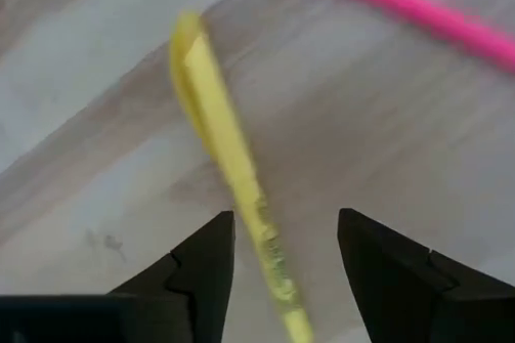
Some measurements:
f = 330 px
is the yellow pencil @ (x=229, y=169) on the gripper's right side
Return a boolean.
false

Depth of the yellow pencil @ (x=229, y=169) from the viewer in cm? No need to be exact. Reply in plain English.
It's roughly 12 centimetres from the lens.

